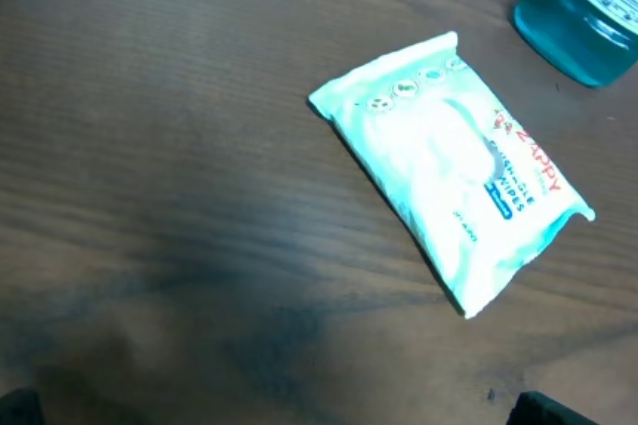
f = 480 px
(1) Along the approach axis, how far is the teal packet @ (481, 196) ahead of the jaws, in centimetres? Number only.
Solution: 12.2
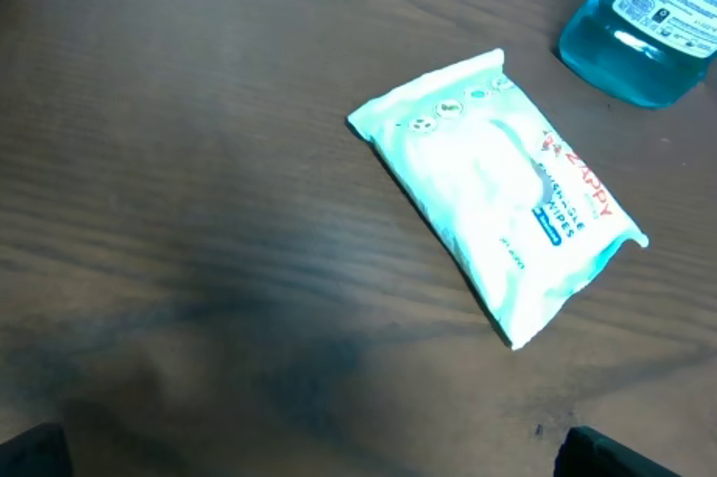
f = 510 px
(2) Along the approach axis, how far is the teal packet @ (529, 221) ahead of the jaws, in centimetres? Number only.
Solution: 12.2
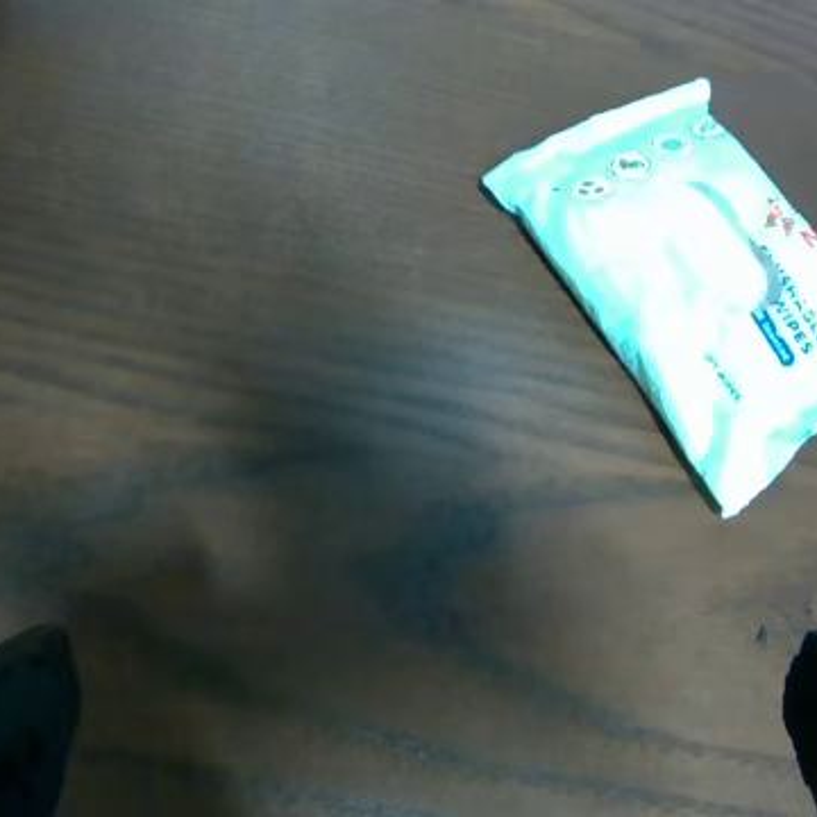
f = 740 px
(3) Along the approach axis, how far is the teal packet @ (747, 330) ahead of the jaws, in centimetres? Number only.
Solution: 12.3
